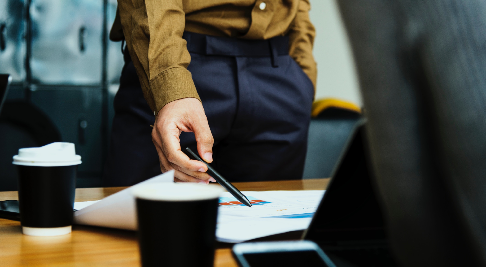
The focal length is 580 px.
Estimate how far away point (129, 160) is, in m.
1.269
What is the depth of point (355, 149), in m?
0.627
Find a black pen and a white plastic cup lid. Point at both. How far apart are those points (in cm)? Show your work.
Black pen: at (221, 180), depth ≈ 87.1 cm
White plastic cup lid: at (176, 191), depth ≈ 50.6 cm
Gap across the image ≈ 3.2 cm
Depth gap = 87.1 - 50.6 = 36.5 cm
Total distance = sqrt(gap across the image^2 + depth gap^2) = sqrt(3.2^2 + 36.5^2) = 36.6 cm
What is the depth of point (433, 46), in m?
0.416
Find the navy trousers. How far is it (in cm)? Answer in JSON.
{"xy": [233, 112], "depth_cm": 128.4}
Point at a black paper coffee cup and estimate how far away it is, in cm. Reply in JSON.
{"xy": [46, 188], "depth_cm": 66.1}
